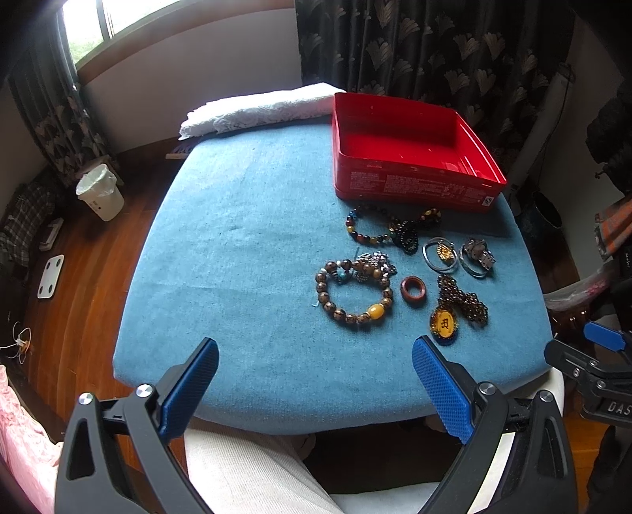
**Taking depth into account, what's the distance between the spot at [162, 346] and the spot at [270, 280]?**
It comes to 14.1 centimetres.

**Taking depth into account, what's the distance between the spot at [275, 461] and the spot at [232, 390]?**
It comes to 10.9 centimetres.

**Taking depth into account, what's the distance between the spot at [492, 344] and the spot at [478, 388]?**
It comes to 20.6 centimetres.

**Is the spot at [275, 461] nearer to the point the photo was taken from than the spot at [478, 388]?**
no

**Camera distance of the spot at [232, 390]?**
The spot at [232, 390] sits about 19.5 centimetres away.

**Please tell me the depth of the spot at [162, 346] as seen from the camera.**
It's 21.2 centimetres away.

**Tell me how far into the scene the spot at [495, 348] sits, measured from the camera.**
Close to 20.5 centimetres.

